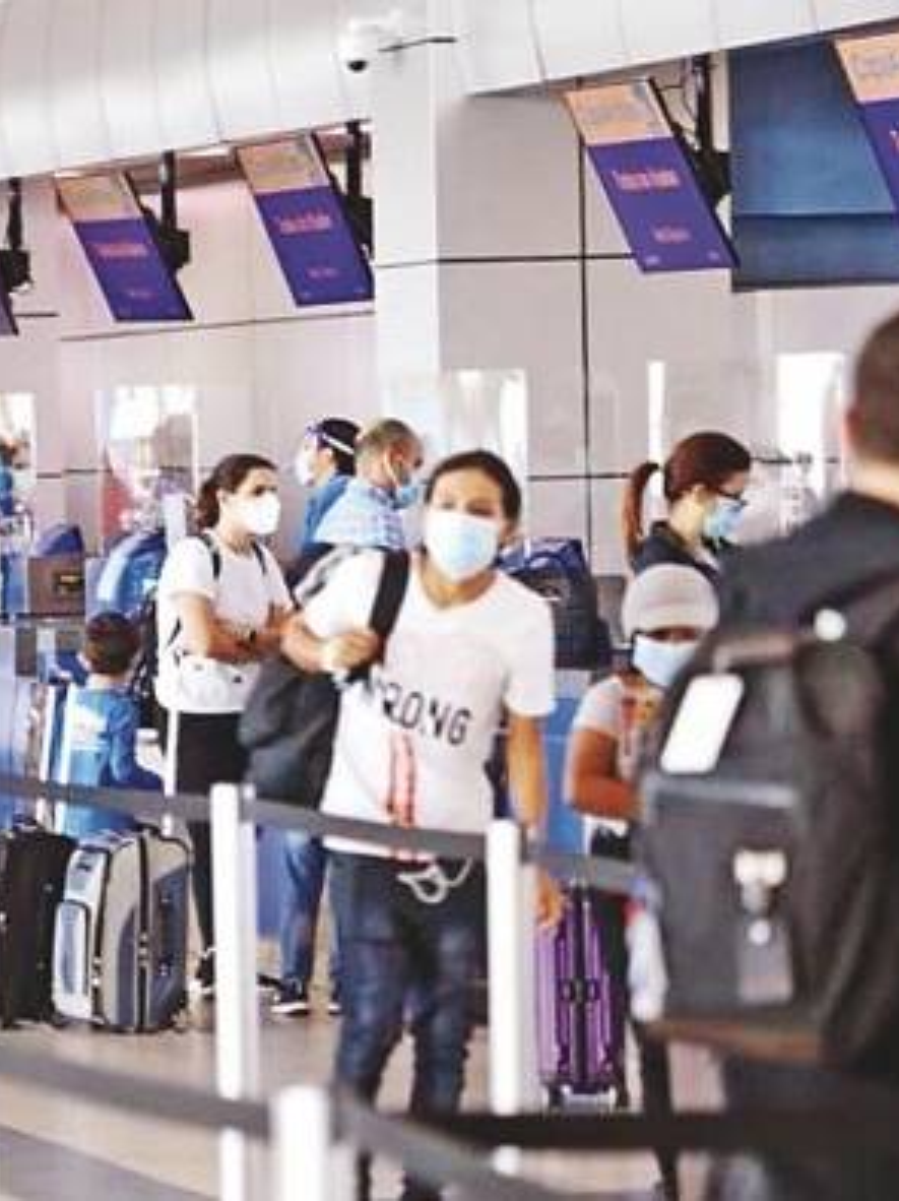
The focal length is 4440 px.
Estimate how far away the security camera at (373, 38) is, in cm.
1859.4
